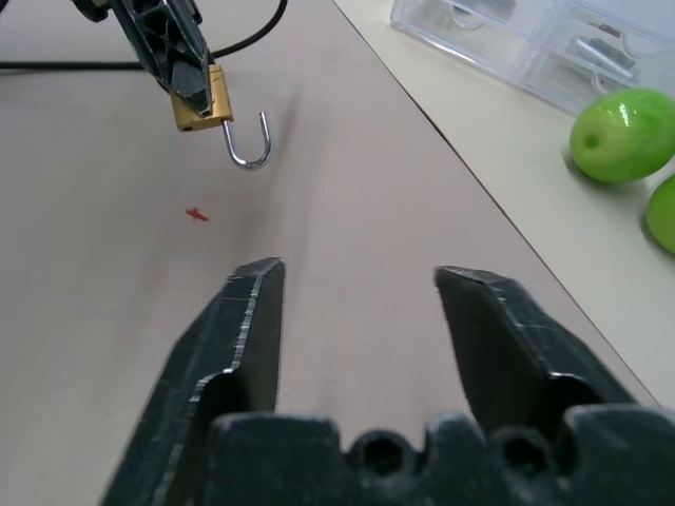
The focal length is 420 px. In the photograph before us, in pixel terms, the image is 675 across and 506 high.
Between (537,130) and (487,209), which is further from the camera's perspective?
(537,130)

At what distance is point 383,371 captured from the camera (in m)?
0.218

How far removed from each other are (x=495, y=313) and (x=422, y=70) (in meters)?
0.405

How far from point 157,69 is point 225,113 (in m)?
0.031

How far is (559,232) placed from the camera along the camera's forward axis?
31.6 cm

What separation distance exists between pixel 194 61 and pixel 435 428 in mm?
156

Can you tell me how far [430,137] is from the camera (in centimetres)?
35.7

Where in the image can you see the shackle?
(250, 142)

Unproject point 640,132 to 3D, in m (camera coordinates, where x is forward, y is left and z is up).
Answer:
(0.316, -0.235, 0.092)

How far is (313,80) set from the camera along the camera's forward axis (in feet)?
1.215

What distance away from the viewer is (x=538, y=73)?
415 millimetres

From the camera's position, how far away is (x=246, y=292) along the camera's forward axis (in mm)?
76

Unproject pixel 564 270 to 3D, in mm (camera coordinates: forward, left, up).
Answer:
(293, -163, -13)

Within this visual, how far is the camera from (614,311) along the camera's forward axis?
0.916 ft

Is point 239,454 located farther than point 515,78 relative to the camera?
No

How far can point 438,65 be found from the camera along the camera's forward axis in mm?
433

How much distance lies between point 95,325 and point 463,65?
1.386 feet
